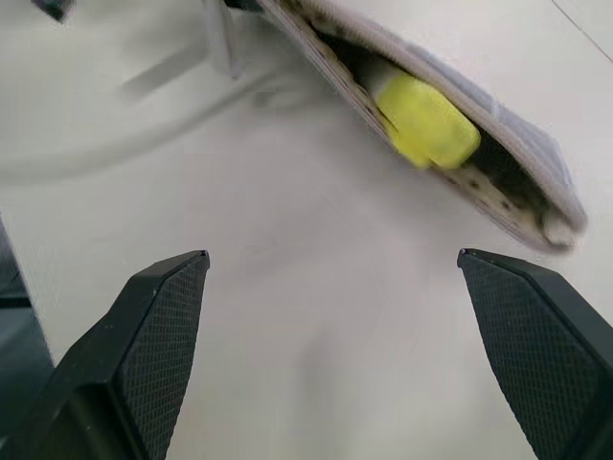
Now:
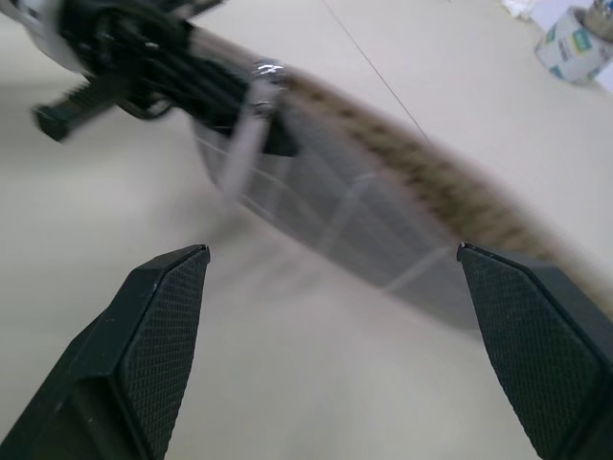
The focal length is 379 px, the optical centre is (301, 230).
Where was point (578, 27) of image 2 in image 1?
out of view
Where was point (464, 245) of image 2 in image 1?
on the gripper
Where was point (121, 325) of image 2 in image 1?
on the gripper
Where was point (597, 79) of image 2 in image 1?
out of view
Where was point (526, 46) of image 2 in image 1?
out of view
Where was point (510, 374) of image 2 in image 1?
on the gripper
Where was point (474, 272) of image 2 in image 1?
on the gripper
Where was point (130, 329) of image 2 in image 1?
on the gripper
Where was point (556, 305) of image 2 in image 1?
on the gripper
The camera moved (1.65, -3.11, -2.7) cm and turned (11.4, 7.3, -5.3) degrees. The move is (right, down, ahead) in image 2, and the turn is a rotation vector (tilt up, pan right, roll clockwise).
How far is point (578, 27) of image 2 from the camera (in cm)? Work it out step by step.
In image 1: out of view, so can't triangulate
Estimated depth ≈ 49.3 cm
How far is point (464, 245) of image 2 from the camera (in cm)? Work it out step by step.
In image 1: it moves with the camera, so can't triangulate
Estimated depth ≈ 10.4 cm
